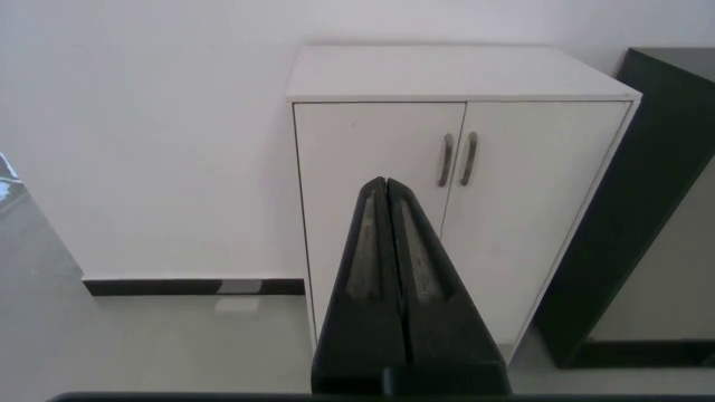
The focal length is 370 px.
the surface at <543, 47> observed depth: 74 cm.
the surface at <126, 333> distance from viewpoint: 104 cm.
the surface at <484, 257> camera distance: 75 cm.
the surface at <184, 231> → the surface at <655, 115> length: 111 cm.
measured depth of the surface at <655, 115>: 68 cm.
